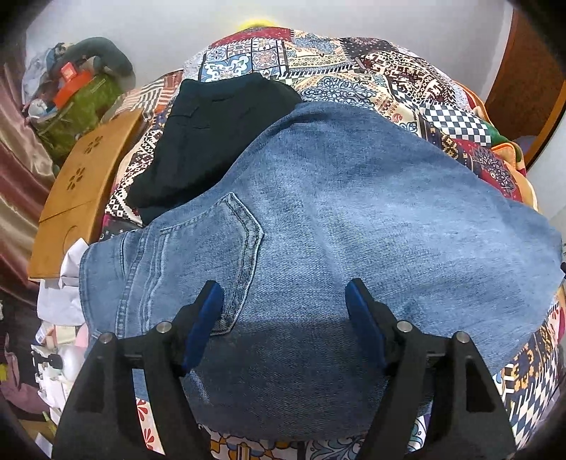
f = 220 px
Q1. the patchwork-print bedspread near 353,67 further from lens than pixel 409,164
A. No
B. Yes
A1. B.

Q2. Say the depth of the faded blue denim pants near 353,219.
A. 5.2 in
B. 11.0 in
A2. A.

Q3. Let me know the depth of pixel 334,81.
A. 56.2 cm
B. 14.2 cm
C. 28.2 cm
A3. C.

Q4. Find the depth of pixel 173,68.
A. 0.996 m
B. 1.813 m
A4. A.

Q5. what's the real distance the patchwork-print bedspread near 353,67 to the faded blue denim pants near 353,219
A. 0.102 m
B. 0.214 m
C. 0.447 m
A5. C.

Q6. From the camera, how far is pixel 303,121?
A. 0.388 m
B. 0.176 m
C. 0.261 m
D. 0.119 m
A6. B.

